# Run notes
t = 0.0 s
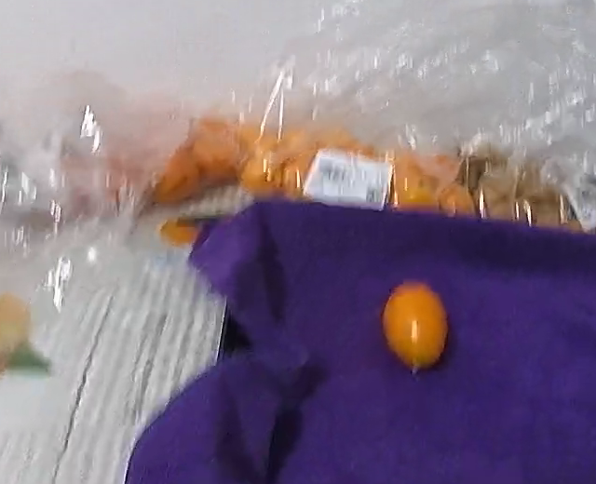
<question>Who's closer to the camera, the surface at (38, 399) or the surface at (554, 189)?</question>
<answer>The surface at (38, 399).</answer>
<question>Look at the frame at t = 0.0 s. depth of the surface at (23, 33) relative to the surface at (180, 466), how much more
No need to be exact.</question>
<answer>Roughly 27 cm.</answer>
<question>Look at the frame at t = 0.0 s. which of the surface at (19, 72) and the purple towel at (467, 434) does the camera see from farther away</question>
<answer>The surface at (19, 72).</answer>
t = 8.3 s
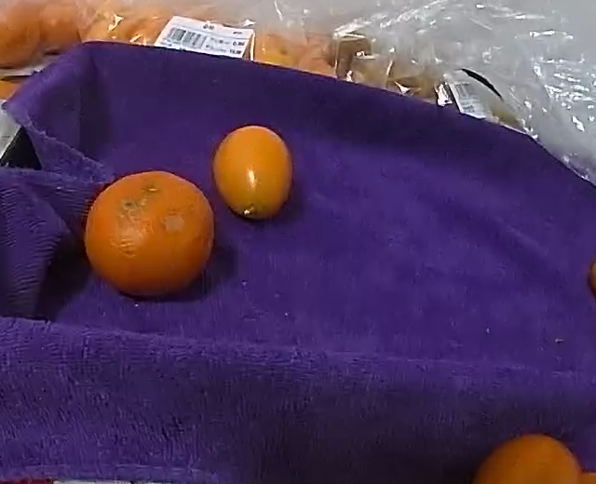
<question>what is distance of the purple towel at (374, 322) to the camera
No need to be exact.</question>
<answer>Roughly 20 cm.</answer>
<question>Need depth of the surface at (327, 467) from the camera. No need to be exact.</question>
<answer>Roughly 14 cm.</answer>
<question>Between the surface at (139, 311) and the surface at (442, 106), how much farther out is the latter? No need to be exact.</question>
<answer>Roughly 18 cm.</answer>
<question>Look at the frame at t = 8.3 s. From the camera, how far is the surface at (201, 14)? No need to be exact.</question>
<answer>Roughly 36 cm.</answer>
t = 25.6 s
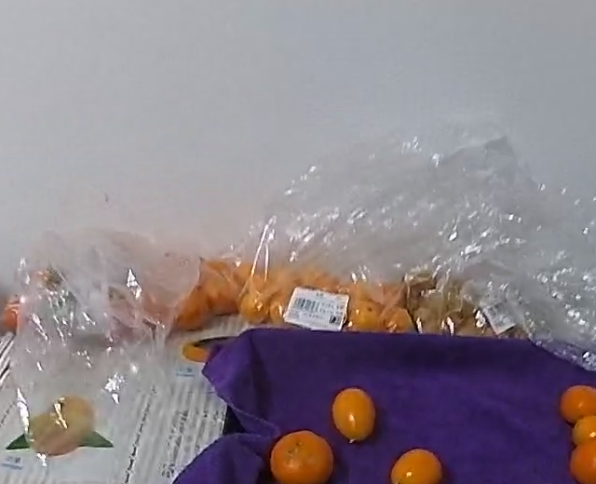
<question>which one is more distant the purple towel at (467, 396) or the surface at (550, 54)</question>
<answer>The surface at (550, 54).</answer>
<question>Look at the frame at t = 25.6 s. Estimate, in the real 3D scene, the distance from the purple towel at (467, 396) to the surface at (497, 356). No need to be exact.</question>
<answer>Roughly 5 cm.</answer>
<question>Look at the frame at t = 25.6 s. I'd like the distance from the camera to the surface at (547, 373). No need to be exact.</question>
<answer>Roughly 46 cm.</answer>
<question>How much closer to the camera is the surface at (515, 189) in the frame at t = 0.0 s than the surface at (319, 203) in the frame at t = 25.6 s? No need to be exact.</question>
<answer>18 cm.</answer>
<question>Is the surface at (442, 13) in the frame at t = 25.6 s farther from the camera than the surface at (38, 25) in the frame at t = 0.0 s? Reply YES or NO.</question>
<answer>YES.</answer>
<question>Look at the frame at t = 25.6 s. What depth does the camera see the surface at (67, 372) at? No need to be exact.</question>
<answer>Roughly 43 cm.</answer>
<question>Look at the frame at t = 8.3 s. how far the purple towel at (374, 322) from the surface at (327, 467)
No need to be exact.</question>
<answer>Roughly 7 cm.</answer>
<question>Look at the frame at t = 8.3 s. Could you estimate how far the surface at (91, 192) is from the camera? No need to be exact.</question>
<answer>Roughly 18 cm.</answer>
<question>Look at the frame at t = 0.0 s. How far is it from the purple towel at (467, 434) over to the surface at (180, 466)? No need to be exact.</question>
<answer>Roughly 13 cm.</answer>
